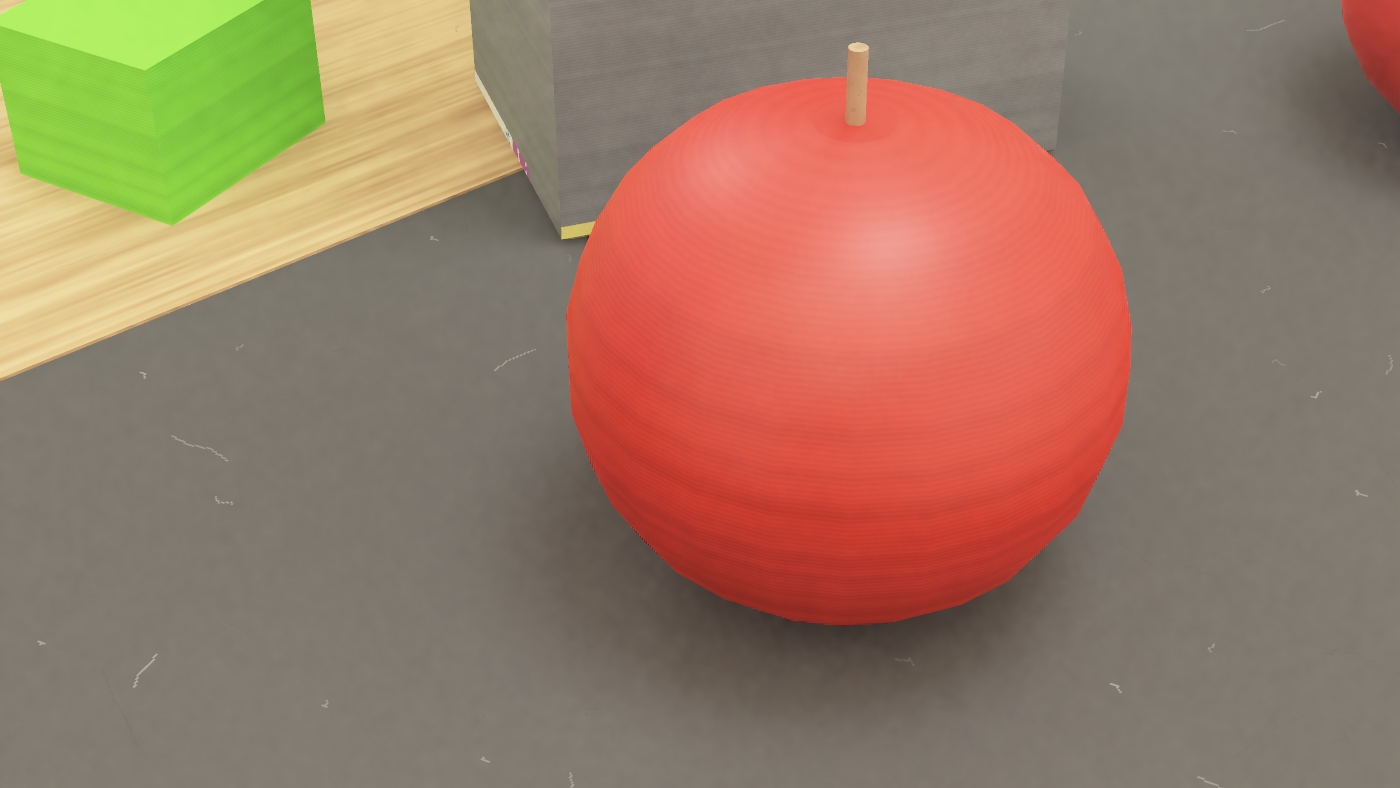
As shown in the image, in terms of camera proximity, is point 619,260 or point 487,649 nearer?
point 619,260

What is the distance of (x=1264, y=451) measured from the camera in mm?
325

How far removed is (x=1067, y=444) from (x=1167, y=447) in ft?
0.23

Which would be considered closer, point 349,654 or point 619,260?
point 619,260

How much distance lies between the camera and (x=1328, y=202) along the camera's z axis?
1.260ft

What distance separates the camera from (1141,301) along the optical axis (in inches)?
14.12

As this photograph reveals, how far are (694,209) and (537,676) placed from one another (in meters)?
0.07

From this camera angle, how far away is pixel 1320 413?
333mm

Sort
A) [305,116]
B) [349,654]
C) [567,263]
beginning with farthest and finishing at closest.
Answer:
[305,116] → [567,263] → [349,654]

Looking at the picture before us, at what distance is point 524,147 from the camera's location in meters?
0.39

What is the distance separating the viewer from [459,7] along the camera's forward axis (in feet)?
1.47

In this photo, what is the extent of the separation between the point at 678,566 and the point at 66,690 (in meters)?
0.08

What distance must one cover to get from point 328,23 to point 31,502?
0.16 meters

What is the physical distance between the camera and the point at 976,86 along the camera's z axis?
1.257ft

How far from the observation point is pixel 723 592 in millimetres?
277

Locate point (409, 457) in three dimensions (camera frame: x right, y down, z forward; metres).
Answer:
(-0.044, 0.010, 0.326)

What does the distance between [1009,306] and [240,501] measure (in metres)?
0.12

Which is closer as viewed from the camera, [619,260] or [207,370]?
[619,260]

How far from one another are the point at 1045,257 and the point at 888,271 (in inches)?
0.85

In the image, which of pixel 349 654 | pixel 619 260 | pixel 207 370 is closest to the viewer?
pixel 619 260

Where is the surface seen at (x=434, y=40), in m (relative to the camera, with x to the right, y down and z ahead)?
(-0.054, -0.072, 0.436)

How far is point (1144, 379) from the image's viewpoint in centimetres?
34.1

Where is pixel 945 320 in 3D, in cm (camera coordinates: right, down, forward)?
(2.9, -0.9, 25.2)
